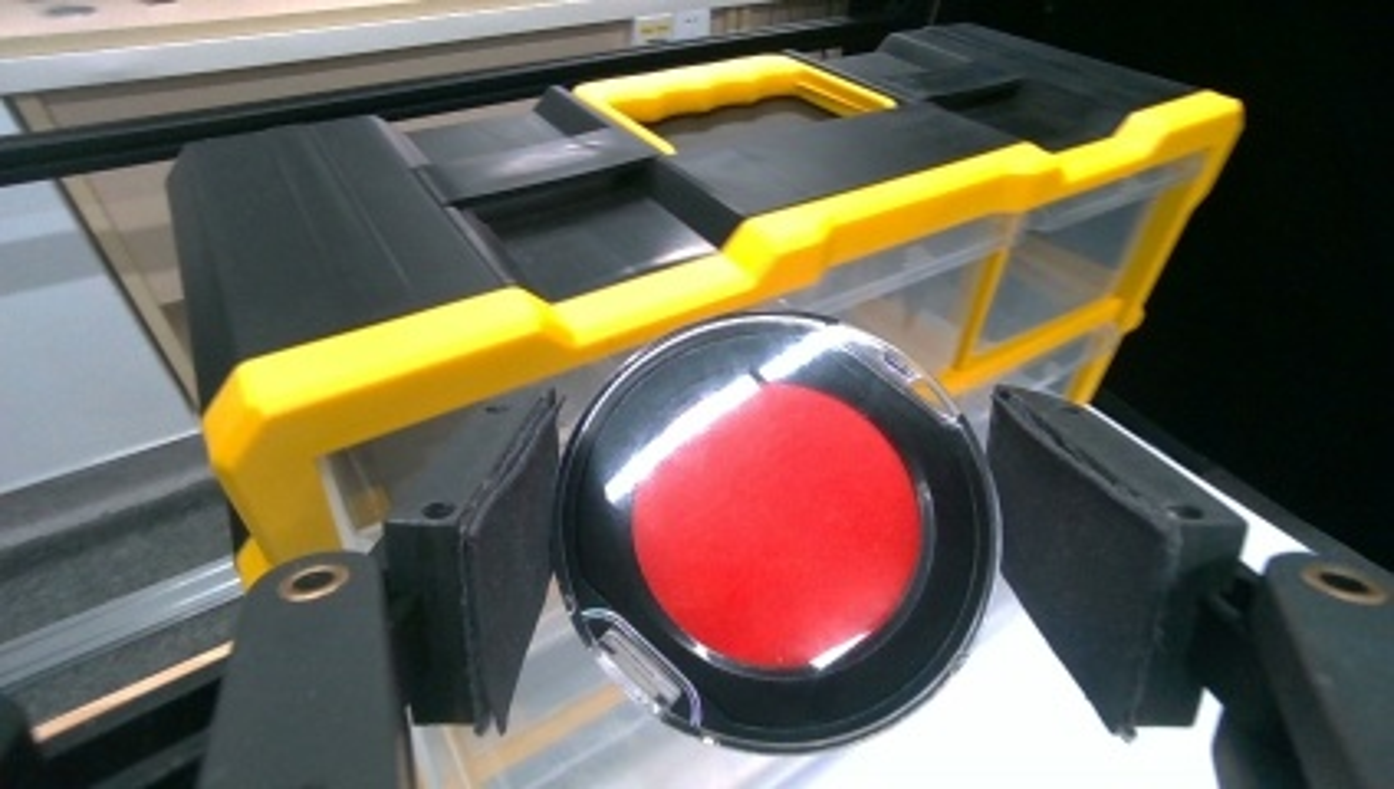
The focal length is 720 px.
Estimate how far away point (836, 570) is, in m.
0.080
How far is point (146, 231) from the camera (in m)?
1.144
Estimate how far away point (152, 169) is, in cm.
109.7
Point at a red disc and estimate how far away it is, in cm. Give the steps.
Location: (777, 530)
Opposite edges: (671, 621), (895, 448)
Apparent size = sqrt((895 - 671)^2 + (621 - 448)^2) = 283 px
Actual size: about 3.3 cm
Depth = focal length * actual size / apparent size = 720 * 3.3 / 283 = 8.4 cm
